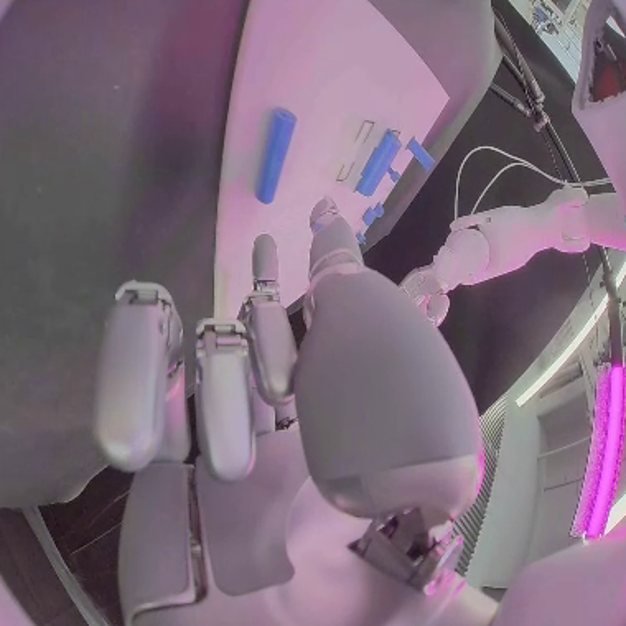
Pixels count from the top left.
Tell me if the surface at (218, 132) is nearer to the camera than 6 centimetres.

No

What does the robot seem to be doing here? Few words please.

Handling small parts on a table

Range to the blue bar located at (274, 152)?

Somewhere near 11.2 centimetres.

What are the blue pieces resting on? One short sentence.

The blue pieces are on a pale, pink-tinted tabletop.

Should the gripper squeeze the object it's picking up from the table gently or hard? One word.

Gently

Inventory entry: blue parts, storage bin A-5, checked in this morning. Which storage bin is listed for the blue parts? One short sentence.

The blue parts are listed in storage bin A-5.

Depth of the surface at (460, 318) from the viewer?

Somewhere near 99.0 centimetres.

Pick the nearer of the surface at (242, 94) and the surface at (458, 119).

The surface at (242, 94) is the nearer one.

